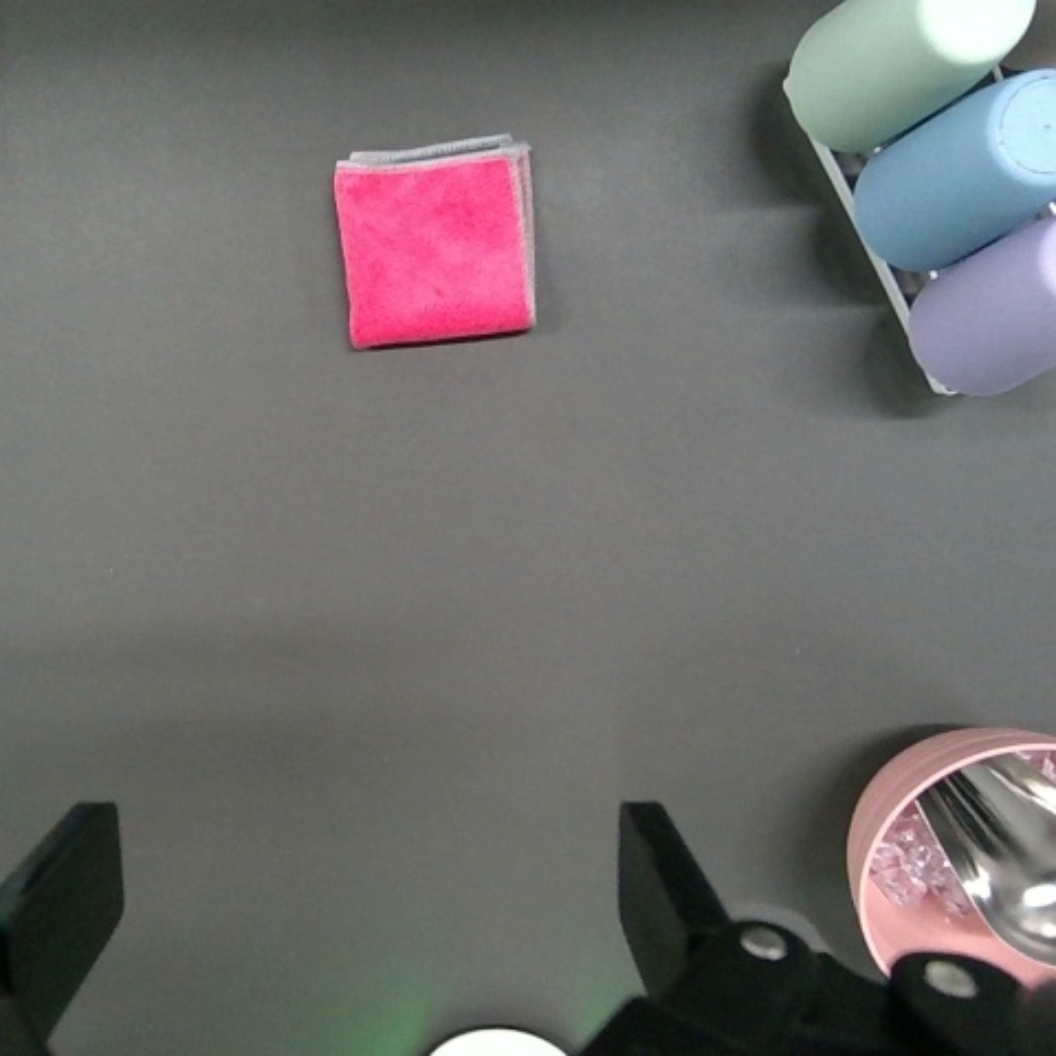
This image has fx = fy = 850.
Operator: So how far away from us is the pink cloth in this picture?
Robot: 54.3 centimetres.
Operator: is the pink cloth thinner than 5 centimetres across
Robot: Nope.
